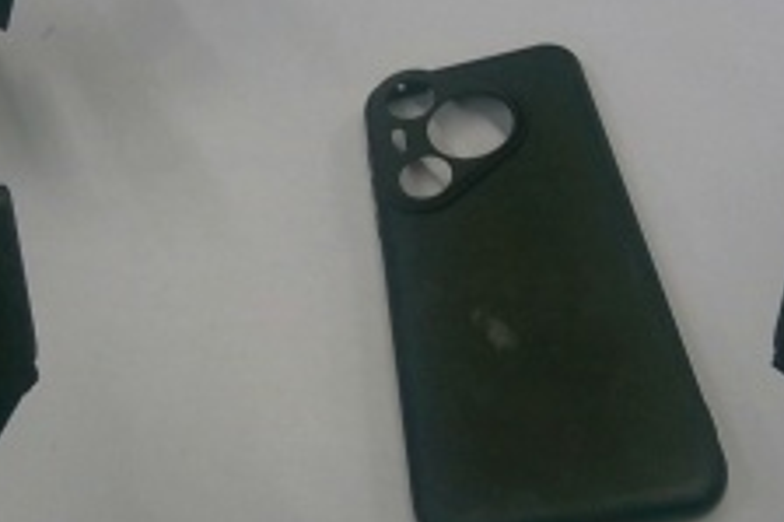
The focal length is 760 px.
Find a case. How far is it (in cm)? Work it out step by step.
Pixel: (537, 313)
Endpoints: (390, 316), (657, 275)
Size in pixels = √((657 − 390)² + (316 − 275)²) = 270 px
Physical size ≈ 7.6 cm
Depth = focal length × physical size / size in pixels = 760 × 7.6 / 270 = 21.4 cm
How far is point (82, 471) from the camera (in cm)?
23.4
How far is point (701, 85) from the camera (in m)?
0.256
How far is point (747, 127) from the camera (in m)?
0.243
